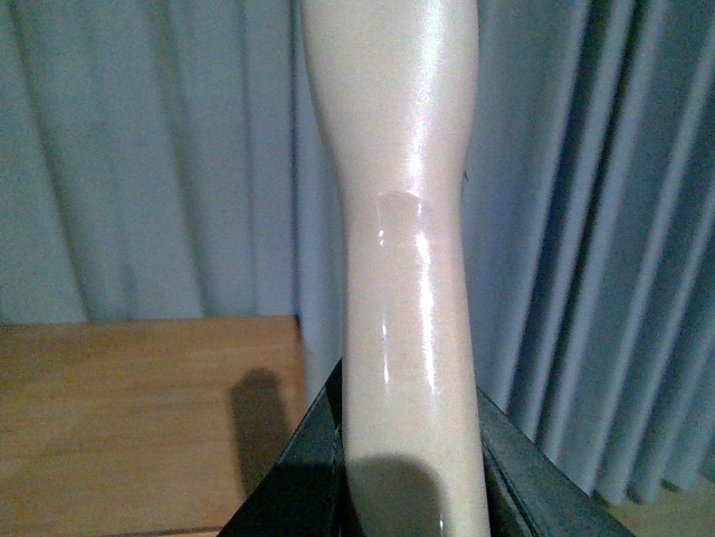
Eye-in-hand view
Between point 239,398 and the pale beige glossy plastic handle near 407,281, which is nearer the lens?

the pale beige glossy plastic handle near 407,281

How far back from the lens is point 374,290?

7.7 cm

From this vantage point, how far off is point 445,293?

7.7 cm

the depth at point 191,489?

43.6 cm

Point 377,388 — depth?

7.2 cm

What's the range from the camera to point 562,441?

92.2 cm

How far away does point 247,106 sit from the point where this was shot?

61.4 cm

